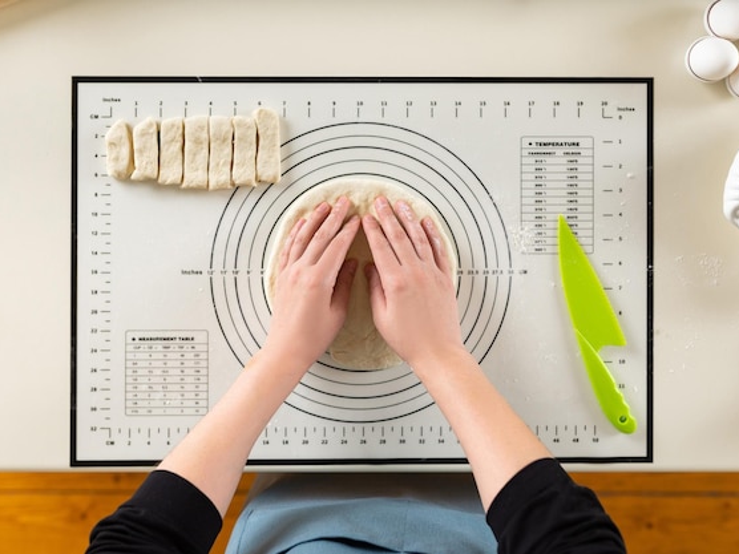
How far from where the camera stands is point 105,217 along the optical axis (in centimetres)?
75

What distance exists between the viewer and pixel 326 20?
2.45ft

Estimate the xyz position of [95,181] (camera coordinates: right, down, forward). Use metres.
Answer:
(-0.32, -0.11, 0.75)

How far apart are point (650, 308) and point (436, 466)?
312 millimetres

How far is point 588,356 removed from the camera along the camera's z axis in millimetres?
750

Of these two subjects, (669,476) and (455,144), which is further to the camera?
(669,476)

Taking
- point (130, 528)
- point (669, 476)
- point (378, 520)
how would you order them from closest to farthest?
point (130, 528), point (378, 520), point (669, 476)

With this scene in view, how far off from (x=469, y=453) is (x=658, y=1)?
0.56 m

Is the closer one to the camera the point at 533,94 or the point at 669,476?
the point at 533,94

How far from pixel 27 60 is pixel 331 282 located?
0.44 metres

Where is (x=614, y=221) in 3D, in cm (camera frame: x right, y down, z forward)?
(29, -7, 76)

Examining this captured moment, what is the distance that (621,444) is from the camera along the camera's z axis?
0.76 metres

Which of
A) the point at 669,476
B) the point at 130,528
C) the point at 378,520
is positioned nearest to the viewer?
the point at 130,528

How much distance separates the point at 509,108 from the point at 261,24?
0.30 m

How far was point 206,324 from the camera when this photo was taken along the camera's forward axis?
76 centimetres

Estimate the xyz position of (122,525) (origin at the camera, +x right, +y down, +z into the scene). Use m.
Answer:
(-0.22, 0.22, 0.58)

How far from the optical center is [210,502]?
0.62 meters

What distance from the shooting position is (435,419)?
0.76m

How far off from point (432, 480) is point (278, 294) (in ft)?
1.02

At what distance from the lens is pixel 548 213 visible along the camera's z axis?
76cm

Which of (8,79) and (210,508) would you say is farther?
(8,79)

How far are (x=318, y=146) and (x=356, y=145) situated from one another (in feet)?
0.15

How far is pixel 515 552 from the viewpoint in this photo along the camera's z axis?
0.57m
